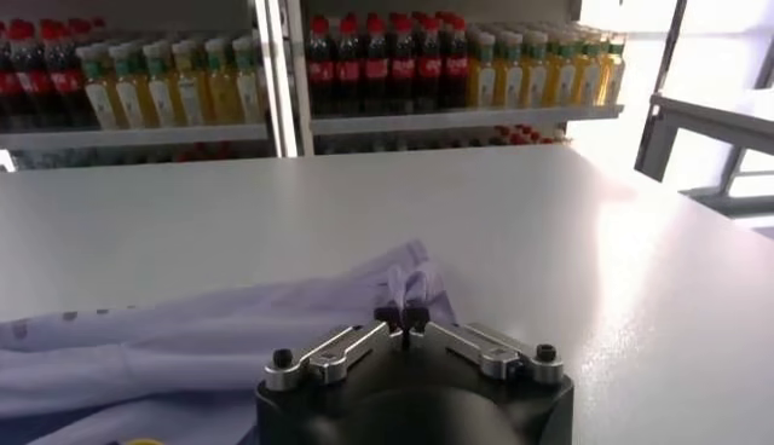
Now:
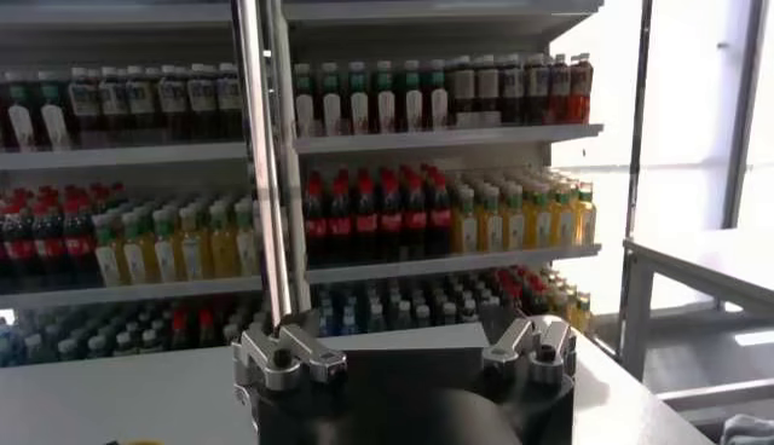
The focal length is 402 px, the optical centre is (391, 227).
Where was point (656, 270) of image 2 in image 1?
[682, 125]
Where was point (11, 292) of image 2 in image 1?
[2, 131]
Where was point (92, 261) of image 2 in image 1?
[84, 101]
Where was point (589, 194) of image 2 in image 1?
[620, 46]
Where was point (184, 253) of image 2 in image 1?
[181, 95]
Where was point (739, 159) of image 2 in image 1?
out of view
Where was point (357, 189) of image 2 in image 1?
[366, 32]
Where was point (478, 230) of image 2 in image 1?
[495, 82]
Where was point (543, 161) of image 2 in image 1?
[572, 17]
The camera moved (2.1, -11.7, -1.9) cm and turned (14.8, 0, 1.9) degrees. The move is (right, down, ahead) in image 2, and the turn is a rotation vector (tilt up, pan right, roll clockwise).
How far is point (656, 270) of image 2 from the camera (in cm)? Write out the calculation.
Match in image 1: (682, 125)
Lens distortion: small
Without the rotation = (682, 125) rotated by (-14.8, 0, -1.9) degrees = (671, 222)
Disparity in y = 222 - 270 = -48 px
Pixels from centre = 222 - 227 = -5 px
Depth = (focal length * move down - pixels from centre * move ahead) / disparity = (402 * (-11.7) - (-5) * (-1.9)) / (-48) = (-4703.4 - 9.5) / (-48) = -4712.9 / (-48) = 98.2 cm
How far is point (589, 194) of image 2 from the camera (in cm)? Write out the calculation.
Match in image 1: (620, 46)
Lens distortion: small
Without the rotation = (620, 46) rotated by (-14.8, 0, -1.9) degrees = (598, 153)
Disparity in y = 153 - 194 = -41 px
Pixels from centre = 153 - 227 = -74 px
Depth = (focal length * move down - pixels from centre * move ahead) / disparity = (402 * (-11.7) - (-74) * (-1.9)) / (-41) = (-4703.4 - 140.6) / (-41) = -4844 / (-41) = 118.1 cm
